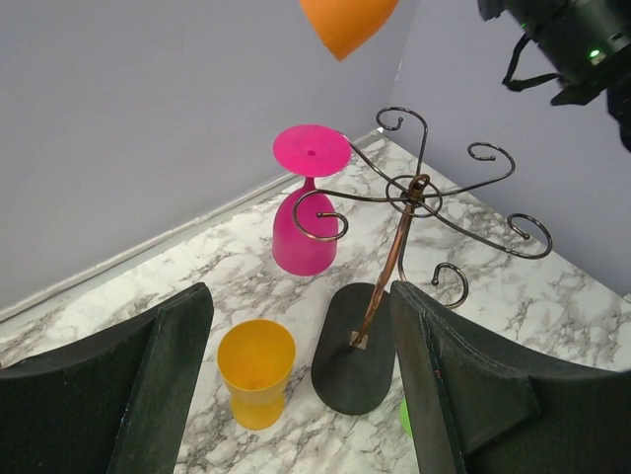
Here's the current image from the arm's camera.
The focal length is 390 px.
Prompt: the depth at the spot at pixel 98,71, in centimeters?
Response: 47.2

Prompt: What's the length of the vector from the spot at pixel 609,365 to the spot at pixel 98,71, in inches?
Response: 34.9

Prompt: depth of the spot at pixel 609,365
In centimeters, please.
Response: 64.3

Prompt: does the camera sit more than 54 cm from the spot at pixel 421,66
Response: Yep.

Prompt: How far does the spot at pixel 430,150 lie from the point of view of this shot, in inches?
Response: 38.2

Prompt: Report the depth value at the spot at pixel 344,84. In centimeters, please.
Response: 81.6

